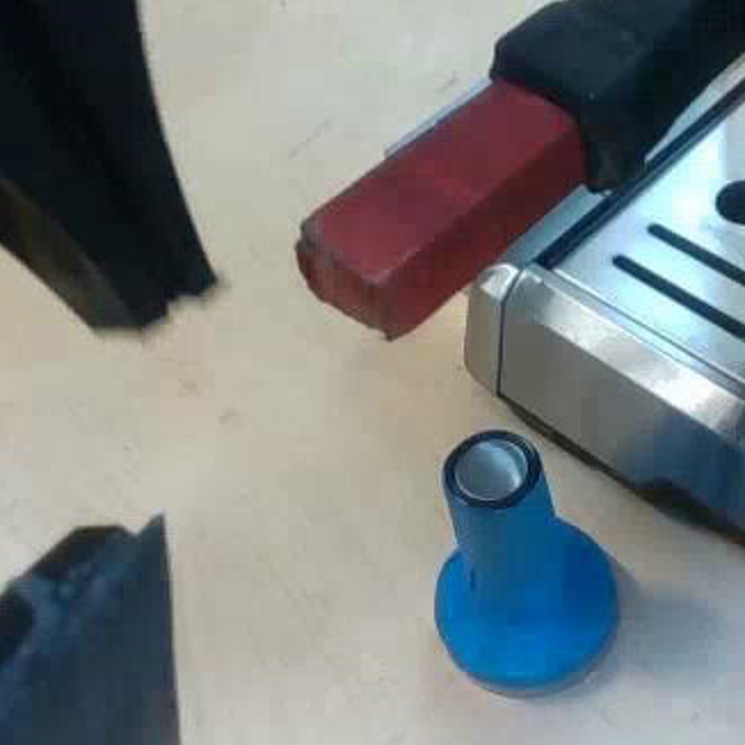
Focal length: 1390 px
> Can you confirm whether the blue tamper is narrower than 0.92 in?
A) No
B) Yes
A
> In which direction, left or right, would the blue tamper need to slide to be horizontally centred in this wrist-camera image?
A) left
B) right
A
